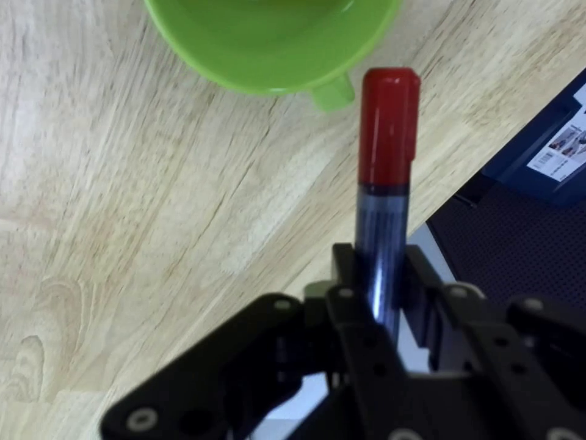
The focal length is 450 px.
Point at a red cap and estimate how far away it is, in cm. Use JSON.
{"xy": [392, 84], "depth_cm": 14.3}
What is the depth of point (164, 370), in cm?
9.5
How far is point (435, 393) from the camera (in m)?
0.091
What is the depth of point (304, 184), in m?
0.337
